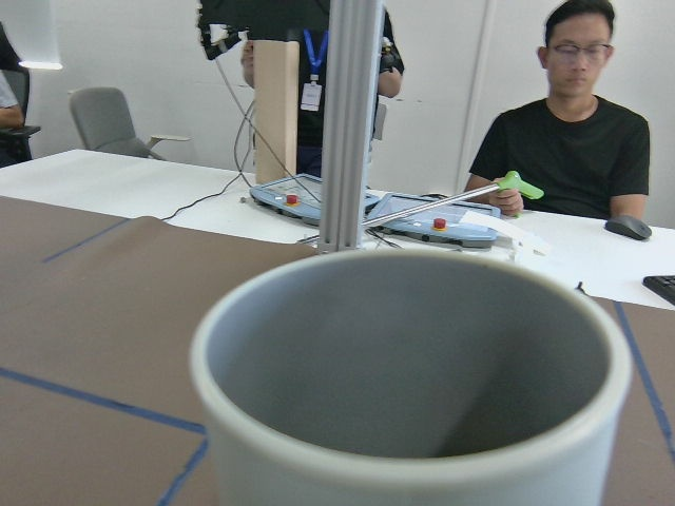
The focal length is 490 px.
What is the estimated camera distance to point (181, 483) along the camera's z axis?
0.380 metres

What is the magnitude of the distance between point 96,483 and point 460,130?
236.1cm

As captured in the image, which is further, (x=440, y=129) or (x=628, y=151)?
(x=440, y=129)

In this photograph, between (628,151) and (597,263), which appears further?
(628,151)

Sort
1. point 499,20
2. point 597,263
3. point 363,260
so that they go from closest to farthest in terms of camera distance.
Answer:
point 363,260, point 597,263, point 499,20

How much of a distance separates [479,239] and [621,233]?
41.0 centimetres

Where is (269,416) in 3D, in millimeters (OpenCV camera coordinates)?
(-23, 56, 164)

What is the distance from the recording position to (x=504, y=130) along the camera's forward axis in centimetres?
150.9

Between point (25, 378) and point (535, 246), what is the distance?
0.965 m

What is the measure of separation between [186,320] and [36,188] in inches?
38.38

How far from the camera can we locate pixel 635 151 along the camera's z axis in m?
1.348

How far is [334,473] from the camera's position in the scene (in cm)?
8.5

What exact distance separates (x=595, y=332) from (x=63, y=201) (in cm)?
131.9

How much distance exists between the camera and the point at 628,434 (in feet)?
1.480

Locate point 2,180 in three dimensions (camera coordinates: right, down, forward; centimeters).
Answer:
(-92.2, -19.4, 133.2)

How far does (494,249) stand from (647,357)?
1.700ft

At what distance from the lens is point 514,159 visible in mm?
1485

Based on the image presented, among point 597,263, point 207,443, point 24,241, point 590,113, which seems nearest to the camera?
point 207,443

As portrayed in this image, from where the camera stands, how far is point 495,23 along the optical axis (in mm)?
2231

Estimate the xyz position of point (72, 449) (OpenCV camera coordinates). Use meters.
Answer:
(-0.221, 0.165, 0.403)

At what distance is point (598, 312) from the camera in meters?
0.139

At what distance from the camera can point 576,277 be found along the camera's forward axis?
97.0 cm

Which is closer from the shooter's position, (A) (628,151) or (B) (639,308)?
(B) (639,308)
